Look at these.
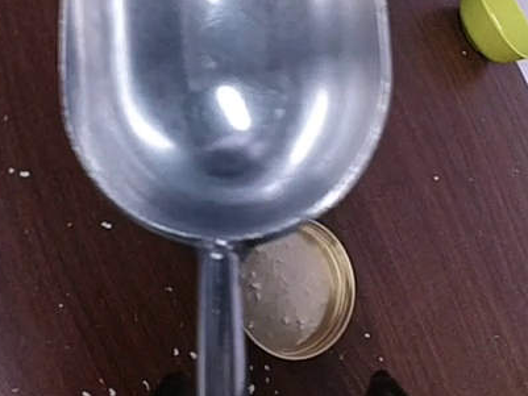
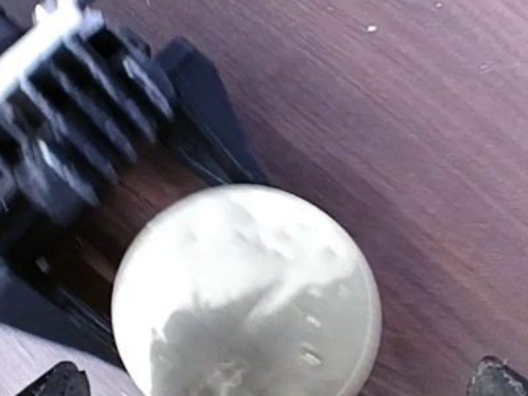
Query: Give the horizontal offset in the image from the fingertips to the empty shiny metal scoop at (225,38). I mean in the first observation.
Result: 0.011 metres to the left
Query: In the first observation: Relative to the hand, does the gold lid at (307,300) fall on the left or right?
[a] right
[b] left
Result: [a] right
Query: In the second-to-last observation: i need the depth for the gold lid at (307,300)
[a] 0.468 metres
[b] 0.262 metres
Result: [b] 0.262 metres
